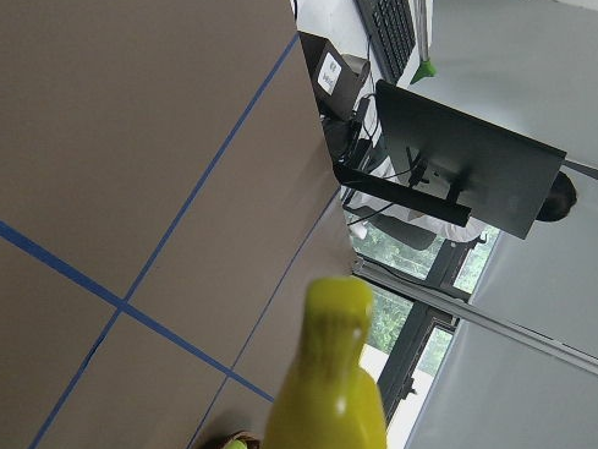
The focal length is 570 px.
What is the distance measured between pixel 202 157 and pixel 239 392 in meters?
0.547

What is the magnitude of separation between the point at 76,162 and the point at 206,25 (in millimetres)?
188

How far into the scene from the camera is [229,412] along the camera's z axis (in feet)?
3.337

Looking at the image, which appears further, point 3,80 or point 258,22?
point 258,22

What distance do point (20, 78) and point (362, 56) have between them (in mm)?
910

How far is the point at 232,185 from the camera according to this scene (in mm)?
713

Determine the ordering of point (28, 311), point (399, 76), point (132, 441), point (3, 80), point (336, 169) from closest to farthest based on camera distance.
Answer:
1. point (3, 80)
2. point (28, 311)
3. point (132, 441)
4. point (336, 169)
5. point (399, 76)

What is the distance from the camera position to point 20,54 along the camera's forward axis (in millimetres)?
383

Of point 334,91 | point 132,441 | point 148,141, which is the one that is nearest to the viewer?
point 148,141

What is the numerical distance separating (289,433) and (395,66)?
4.345 ft

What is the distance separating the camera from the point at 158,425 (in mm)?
781

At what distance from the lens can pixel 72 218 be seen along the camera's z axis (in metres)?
0.485

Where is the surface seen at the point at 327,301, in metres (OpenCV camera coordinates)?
(0.006, 0.018, 0.130)

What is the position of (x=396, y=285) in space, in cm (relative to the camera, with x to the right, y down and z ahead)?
(23.7, 14.9, 138.7)

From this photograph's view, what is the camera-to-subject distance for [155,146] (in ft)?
1.802

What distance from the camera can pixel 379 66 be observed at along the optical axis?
4.250 ft

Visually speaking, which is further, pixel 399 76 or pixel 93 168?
pixel 399 76

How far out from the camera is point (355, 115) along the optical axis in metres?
1.162

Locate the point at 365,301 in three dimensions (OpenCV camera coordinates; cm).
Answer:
(1.5, 1.8, 13.2)

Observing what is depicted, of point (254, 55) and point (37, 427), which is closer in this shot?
point (37, 427)

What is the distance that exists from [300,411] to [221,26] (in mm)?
501

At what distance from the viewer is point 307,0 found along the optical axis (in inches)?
35.24

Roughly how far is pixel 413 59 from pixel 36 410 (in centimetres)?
131.0
